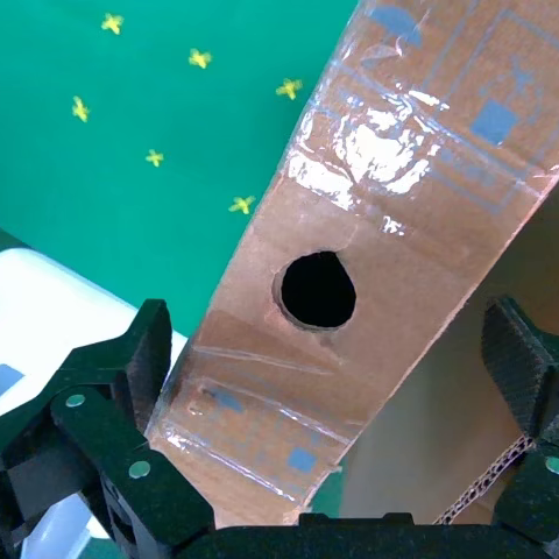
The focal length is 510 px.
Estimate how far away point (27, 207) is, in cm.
39.5
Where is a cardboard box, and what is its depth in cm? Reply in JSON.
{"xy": [468, 90], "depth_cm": 9.2}
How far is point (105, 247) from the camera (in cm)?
39.6
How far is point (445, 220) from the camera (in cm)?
10.2
